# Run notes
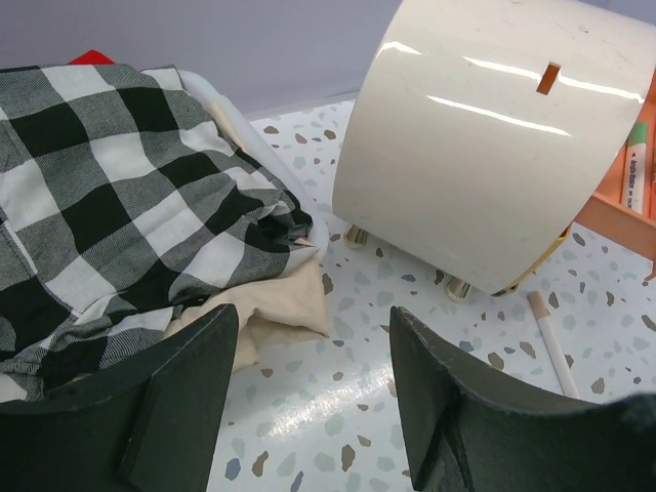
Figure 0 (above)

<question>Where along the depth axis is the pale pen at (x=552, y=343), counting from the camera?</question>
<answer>410 millimetres.</answer>
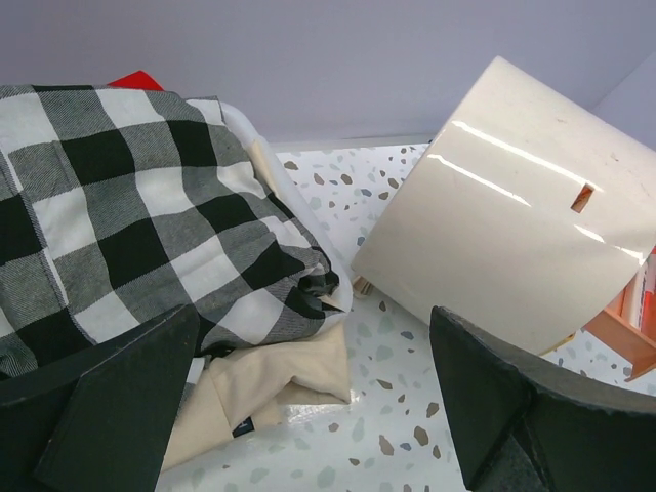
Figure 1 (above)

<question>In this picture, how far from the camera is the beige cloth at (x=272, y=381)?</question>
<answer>247 millimetres.</answer>
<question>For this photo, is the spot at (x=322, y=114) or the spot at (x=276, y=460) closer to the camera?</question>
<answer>The spot at (x=276, y=460).</answer>
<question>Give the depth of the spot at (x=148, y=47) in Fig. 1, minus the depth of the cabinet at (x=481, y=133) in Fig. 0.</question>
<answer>131 millimetres.</answer>
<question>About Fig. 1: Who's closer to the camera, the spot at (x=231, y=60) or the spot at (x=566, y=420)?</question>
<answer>The spot at (x=566, y=420).</answer>
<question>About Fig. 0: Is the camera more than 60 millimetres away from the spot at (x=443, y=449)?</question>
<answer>Yep.</answer>
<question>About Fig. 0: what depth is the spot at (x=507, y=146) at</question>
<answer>254 millimetres.</answer>
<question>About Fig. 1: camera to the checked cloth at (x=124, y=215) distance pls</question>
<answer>290 millimetres.</answer>
